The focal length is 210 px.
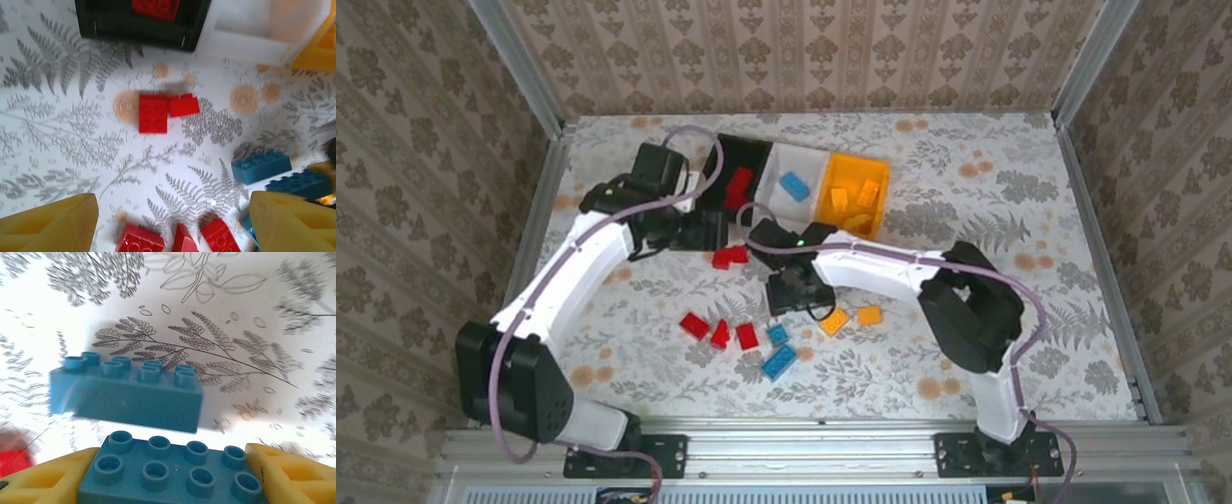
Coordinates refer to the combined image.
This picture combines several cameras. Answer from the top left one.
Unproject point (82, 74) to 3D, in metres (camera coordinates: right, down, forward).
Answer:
(-0.100, -0.059, 0.233)

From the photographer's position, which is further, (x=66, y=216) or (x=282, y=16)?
(x=282, y=16)

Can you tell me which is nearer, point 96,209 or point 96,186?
point 96,209

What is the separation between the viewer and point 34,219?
71mm

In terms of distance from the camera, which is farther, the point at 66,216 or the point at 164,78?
the point at 164,78

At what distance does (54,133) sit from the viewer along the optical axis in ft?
0.75

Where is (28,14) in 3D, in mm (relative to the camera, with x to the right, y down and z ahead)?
(-155, -122, 222)

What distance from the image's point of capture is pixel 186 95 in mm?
230

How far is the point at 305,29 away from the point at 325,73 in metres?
0.12

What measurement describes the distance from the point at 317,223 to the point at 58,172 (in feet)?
0.78

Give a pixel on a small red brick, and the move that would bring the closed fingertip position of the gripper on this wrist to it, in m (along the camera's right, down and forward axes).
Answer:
[184,105], offset (0.014, -0.057, 0.130)

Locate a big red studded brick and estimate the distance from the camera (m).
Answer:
[153, 113], 0.230 m

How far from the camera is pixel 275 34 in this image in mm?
260

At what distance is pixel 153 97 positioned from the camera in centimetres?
23.5

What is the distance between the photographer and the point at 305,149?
0.29 meters

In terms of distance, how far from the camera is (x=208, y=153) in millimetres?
262

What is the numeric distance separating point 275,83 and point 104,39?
0.740 ft

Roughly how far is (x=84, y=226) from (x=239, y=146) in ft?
0.75

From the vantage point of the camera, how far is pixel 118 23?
20.0cm
